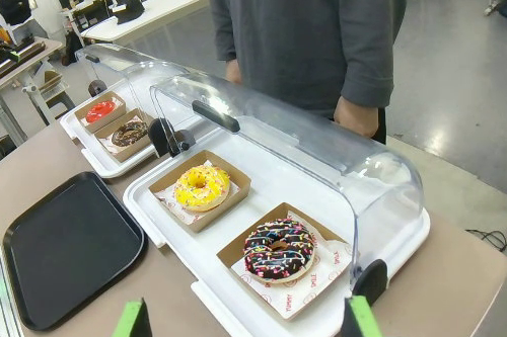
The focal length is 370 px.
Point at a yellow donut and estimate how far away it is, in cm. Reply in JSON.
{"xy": [203, 186], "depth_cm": 60.4}
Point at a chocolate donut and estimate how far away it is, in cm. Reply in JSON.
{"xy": [279, 249], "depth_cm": 45.6}
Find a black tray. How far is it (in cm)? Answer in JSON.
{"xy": [76, 241], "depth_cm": 63.6}
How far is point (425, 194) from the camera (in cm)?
148.0
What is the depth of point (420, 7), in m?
2.950
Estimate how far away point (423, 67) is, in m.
2.201
